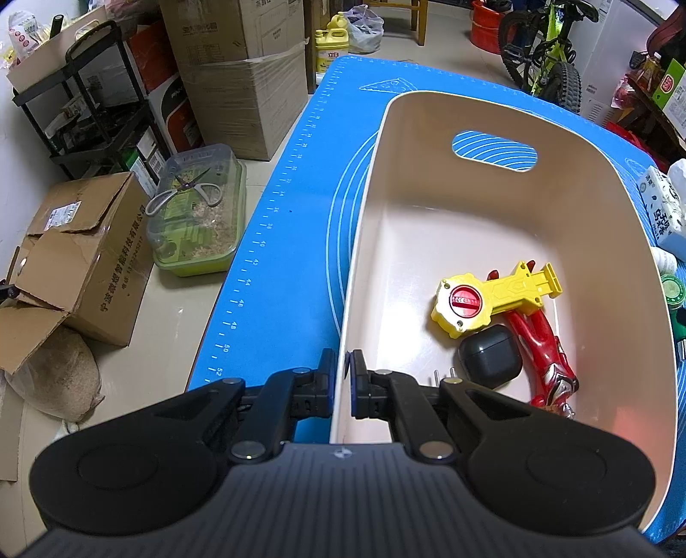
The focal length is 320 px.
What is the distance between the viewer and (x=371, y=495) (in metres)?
0.045

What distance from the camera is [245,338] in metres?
0.241

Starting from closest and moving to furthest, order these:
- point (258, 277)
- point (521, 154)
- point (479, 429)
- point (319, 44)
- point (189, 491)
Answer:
point (189, 491) < point (479, 429) < point (258, 277) < point (521, 154) < point (319, 44)

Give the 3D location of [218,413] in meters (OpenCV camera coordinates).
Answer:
(-0.030, 0.032, 0.068)

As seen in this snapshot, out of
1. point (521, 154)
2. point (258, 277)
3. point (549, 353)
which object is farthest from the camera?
point (521, 154)

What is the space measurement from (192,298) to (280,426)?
76.5 cm

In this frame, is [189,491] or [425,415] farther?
[425,415]

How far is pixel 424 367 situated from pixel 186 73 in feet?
3.093

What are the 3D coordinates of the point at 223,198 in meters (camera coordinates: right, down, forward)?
(-0.287, -0.196, 0.704)

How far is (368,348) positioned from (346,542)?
19.8 centimetres

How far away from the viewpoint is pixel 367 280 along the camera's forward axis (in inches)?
9.46

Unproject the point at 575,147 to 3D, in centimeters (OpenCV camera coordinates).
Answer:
(19.8, -11.4, 20.4)

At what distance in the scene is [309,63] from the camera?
1035mm

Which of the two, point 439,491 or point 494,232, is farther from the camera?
point 494,232

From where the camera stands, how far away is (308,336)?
0.798 ft

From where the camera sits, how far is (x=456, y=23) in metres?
1.764

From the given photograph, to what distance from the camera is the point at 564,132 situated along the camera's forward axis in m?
0.200

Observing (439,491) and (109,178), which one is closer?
(439,491)

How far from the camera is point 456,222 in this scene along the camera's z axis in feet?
0.955

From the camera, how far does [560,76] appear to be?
1.618 ft

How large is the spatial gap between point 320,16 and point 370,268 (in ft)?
4.594

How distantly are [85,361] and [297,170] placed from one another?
2.406 ft

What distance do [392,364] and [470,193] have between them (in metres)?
0.173
